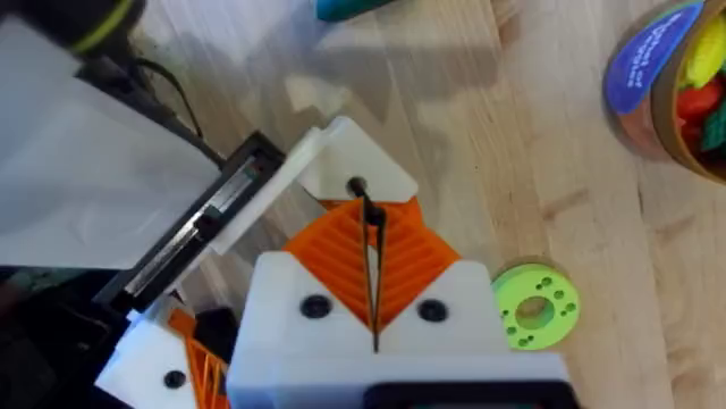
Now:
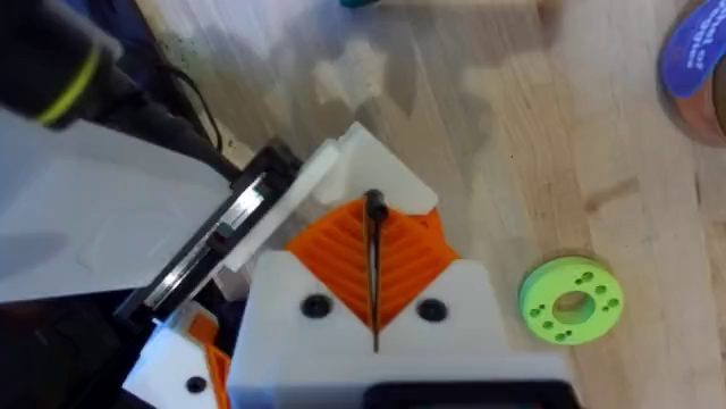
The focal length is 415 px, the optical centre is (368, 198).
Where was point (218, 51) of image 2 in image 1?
[193, 59]
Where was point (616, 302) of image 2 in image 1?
[573, 307]
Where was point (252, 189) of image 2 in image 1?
[242, 170]
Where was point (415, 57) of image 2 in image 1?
[387, 71]
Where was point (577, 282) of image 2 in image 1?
[538, 287]
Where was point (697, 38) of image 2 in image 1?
[635, 60]
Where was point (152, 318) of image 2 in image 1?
[131, 308]
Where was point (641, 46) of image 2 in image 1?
[588, 68]
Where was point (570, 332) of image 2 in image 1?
[531, 337]
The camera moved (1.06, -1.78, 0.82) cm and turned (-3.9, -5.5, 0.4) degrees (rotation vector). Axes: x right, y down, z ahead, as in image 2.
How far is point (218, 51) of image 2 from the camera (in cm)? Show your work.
Match in image 1: (193, 59)
Lens distortion: small
Corrected for the turn = (193, 59) rotated by (3.9, 5.5, -0.4) degrees = (234, 33)
Shift in y = 33 - 51 = -18 px
Pixels from centre = 33 - 198 = -165 px
Depth = (focal length * move down - pixels from centre * move ahead) / shift = (415 * (-1.78) - (-165) * 0.82) / (-18) = (-738.7 - (-135.3)) / (-18) = -603.4 / (-18) = 33.5 cm
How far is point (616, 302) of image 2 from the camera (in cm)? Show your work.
Match in image 1: (573, 307)
Lens distortion: small
Corrected for the turn = (573, 307) rotated by (3.9, 5.5, -0.4) degrees = (622, 281)
Shift in y = 281 - 302 = -21 px
Pixels from centre = 281 - 198 = 83 px
Depth = (focal length * move down - pixels from centre * move ahead) / shift = (415 * (-1.78) - 83 * 0.82) / (-21) = (-738.7 - 68.06) / (-21) = -806.76 / (-21) = 38.4 cm
